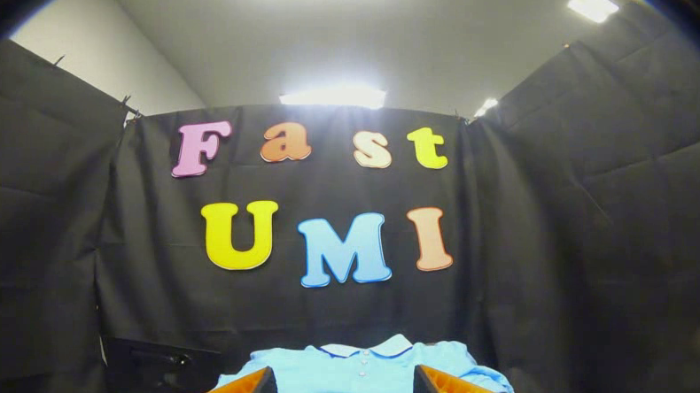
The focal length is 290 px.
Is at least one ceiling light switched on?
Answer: Yes, it is.
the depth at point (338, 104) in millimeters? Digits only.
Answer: 1563
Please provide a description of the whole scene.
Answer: Black fabric hangs on three sides of the area, and brightly coloured letters reading "Fast UMI" are fixed to the back. A light blue collared shirt lies at the bottom of the view, partly overlapped by two orange and black gripper fingers. A pale ceiling with bright lights is visible above.
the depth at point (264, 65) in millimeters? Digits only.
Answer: 2700
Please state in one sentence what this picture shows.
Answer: The picture shows colourful letters spelling "Fast UMI" on a black cloth backdrop, with a light blue collared shirt and the tips of a gripper below them.
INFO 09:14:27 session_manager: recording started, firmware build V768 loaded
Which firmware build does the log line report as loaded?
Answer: The log line reports that firmware build V768 was loaded.
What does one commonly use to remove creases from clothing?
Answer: An iron.
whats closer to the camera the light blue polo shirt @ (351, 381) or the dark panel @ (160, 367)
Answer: light blue polo shirt
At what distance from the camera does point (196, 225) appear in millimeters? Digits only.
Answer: 1120
